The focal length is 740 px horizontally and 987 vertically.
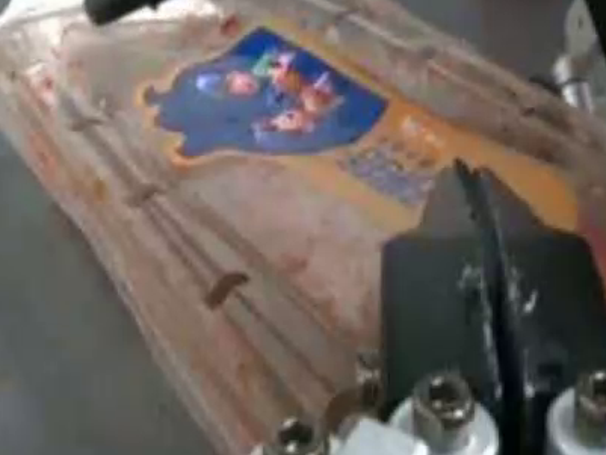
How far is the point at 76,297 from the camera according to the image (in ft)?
0.674

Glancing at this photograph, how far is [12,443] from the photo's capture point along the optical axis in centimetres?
17.1

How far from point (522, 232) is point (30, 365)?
0.411 feet

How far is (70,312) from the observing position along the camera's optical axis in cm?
20.2

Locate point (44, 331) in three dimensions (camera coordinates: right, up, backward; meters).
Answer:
(-0.064, -0.020, -0.196)

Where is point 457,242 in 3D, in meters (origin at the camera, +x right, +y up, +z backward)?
(0.026, -0.002, -0.120)

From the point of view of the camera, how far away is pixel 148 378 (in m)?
0.186

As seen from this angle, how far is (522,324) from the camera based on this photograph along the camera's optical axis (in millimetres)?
103

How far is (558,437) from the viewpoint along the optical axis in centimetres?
8.7

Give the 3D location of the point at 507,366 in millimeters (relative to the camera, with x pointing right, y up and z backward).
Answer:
(30, -15, -104)

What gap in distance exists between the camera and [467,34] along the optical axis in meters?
0.319

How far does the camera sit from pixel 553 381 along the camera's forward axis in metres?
0.095

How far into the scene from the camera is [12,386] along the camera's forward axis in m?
0.184
